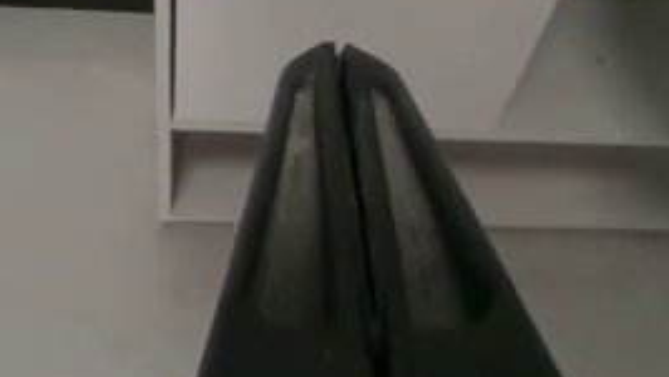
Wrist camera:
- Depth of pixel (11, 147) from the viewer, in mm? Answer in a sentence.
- By my estimate, pixel (11, 147) is 491 millimeters from the camera.
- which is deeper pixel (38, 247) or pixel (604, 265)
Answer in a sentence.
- Depth comparison of pixel (38, 247) and pixel (604, 265): the farther is pixel (604, 265).
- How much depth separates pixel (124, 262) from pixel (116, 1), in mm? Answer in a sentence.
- How much farther pixel (116, 1) is than pixel (124, 262) from the camera: 81 millimeters.
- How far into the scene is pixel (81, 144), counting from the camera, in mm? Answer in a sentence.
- In this image, the depth of pixel (81, 144) is roughly 501 millimeters.
